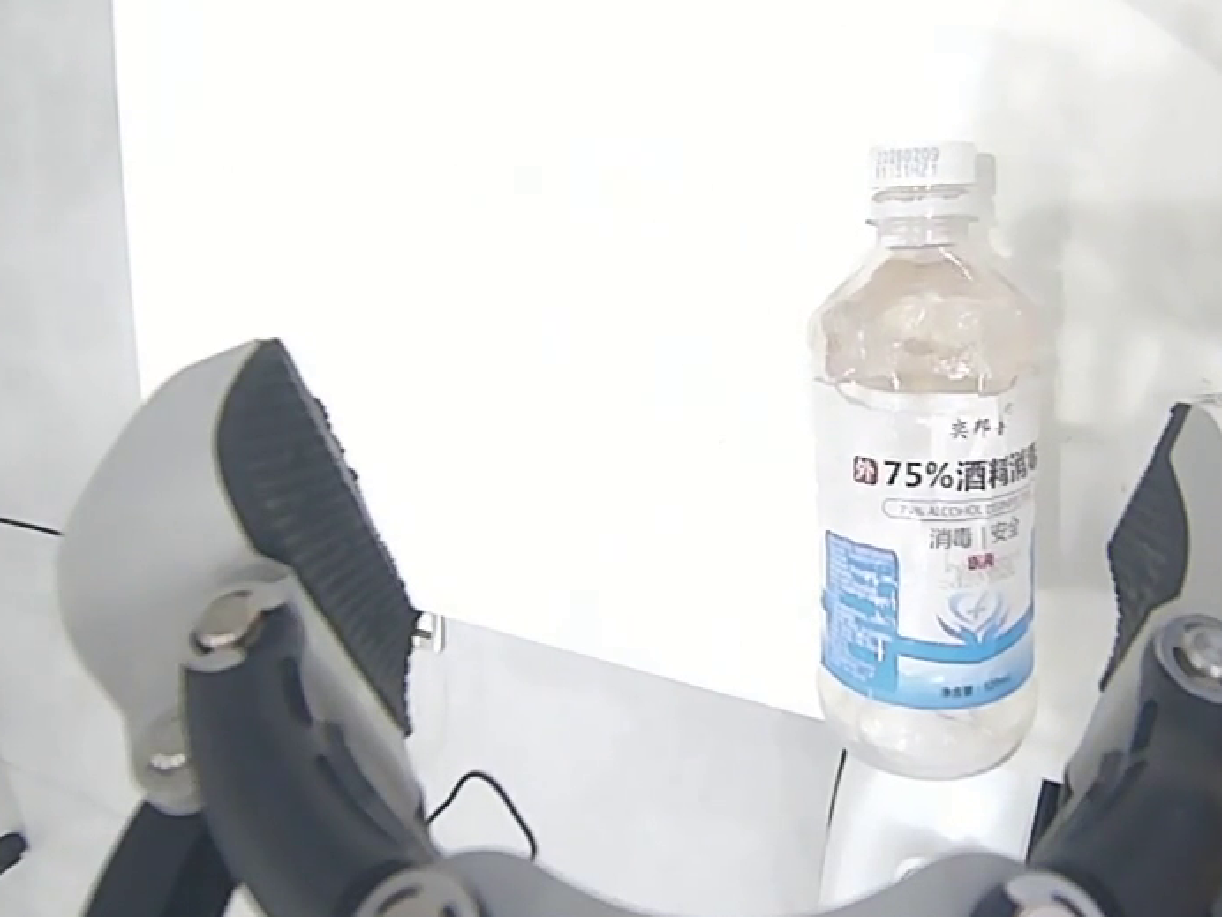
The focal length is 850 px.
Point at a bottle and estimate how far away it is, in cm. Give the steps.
Position in the image: (929, 347)
Edges: (928, 145), (928, 776)
Size in the image = 776 - 145 = 631 px
True size: about 17.5 cm
Depth = focal length * true size / size in the image = 850 * 17.5 / 631 = 23.6 cm
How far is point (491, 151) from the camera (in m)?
0.302
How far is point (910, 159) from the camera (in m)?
0.223
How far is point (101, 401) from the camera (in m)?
1.225
